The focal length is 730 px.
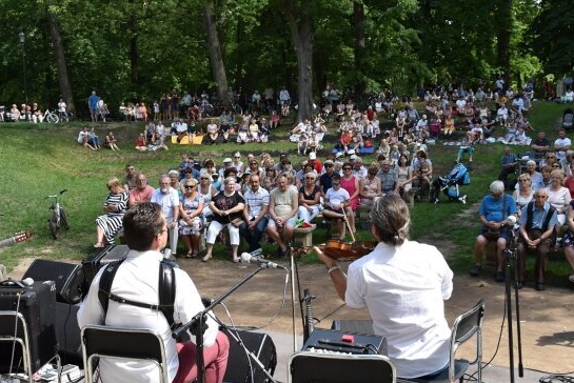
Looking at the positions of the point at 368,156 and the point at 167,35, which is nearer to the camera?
the point at 368,156

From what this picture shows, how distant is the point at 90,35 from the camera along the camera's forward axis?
32244 mm

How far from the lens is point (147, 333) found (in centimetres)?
392

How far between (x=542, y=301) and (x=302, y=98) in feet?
60.3

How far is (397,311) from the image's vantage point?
428cm

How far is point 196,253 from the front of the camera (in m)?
11.2

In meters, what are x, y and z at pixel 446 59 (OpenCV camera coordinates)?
(7.11, -5.92, 32.97)

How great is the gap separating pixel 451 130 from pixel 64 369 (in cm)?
1932

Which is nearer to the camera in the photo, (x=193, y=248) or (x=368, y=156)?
(x=193, y=248)

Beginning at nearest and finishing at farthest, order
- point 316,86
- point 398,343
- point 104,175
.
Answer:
point 398,343
point 104,175
point 316,86

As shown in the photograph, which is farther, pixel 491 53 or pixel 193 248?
pixel 491 53

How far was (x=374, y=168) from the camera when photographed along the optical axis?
12.3m

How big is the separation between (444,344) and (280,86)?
33.4m

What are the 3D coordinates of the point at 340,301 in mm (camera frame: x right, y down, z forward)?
(625, 1284, 8560)

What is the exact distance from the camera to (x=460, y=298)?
849 centimetres

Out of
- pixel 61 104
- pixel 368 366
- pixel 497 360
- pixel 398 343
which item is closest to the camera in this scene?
pixel 368 366

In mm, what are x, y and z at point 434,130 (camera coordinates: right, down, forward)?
(4722, -1942, 23609)

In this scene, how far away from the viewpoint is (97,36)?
31.0m

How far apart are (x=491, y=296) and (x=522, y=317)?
2.58 ft

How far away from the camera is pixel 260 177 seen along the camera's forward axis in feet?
42.6

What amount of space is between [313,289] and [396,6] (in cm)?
2055

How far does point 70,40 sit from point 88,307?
100 ft

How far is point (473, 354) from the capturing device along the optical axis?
21.9 feet
